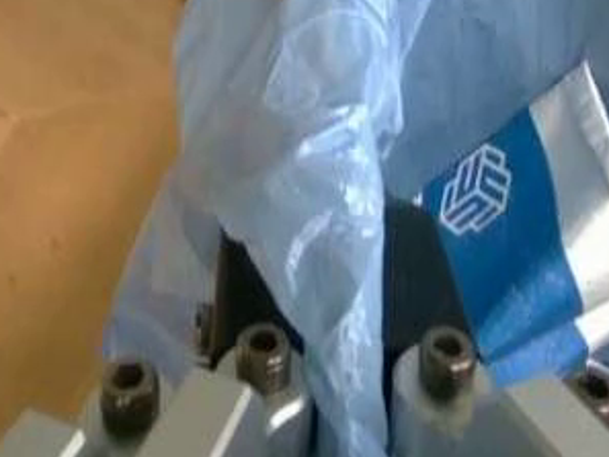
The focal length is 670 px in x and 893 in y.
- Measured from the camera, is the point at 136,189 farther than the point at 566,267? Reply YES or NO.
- YES
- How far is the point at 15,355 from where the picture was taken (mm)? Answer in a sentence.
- Its depth is about 416 mm.
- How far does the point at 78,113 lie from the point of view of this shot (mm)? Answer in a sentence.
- It's about 491 mm away.
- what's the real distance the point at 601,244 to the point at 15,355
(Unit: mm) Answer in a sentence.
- It's about 351 mm.
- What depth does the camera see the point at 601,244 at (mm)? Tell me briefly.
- 206 mm, roughly.
